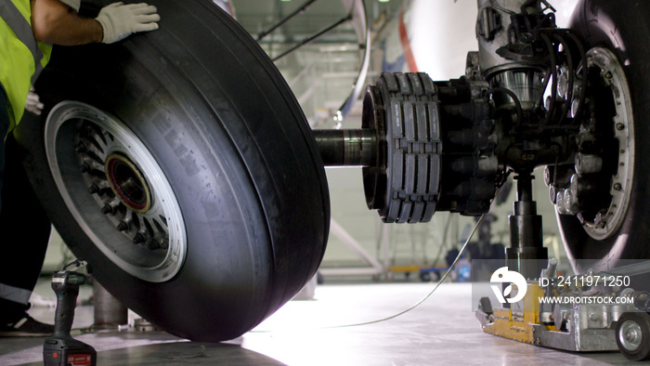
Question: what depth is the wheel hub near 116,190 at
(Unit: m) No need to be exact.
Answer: 2.3 m

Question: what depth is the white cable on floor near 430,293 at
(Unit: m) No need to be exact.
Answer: 2.7 m

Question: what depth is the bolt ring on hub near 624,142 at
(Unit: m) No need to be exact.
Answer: 2.4 m

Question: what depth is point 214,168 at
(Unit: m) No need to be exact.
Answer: 2.0 m

